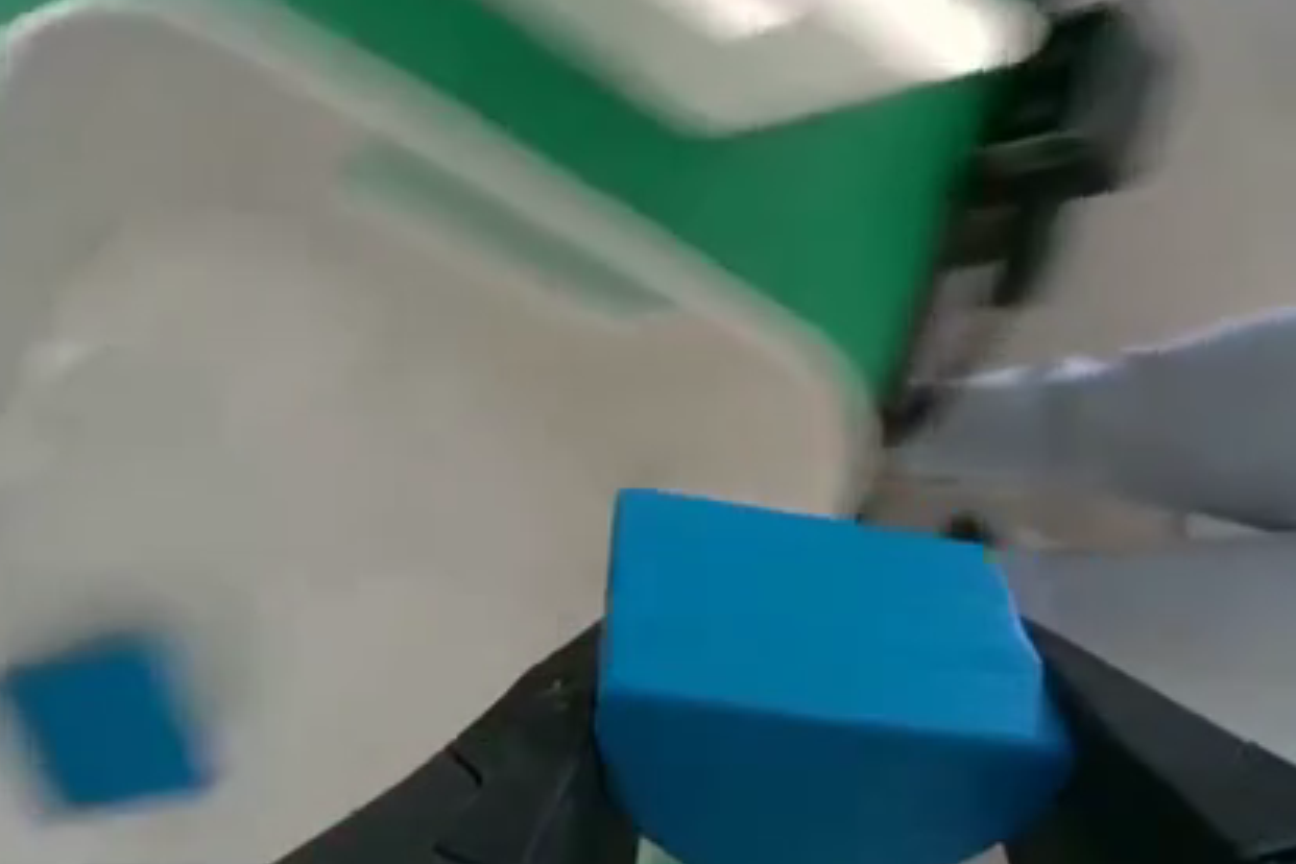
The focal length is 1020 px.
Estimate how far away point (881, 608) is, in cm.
9.0
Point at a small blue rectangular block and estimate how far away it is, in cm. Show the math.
Location: (92, 699)
Opposite edges: (75, 647), (125, 802)
Size in pixels = sqrt((125 - 75)^2 + (802 - 647)^2) = 163 px
Physical size: about 3.0 cm
Depth = focal length * physical size / size in pixels = 1020 * 3.0 / 163 = 18.8 cm
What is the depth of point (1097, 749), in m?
0.07
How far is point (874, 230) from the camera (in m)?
0.28
